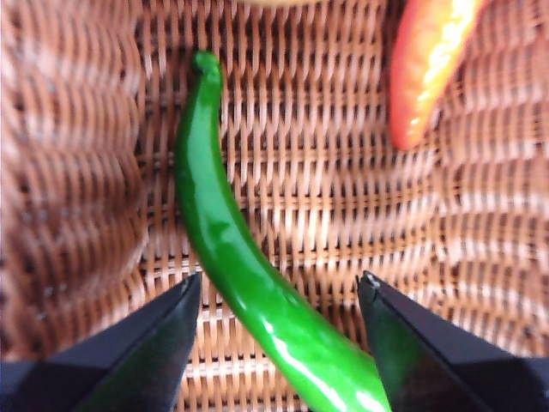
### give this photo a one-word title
reaching

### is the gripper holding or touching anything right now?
not clearly, it's open around the long green item

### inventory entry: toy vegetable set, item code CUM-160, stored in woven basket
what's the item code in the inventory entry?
CUM-160

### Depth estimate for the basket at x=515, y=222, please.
Measured from the camera, the basket at x=515, y=222 is 16.0 cm away.

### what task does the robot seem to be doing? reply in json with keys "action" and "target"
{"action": "pick up", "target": "long green vegetable"}

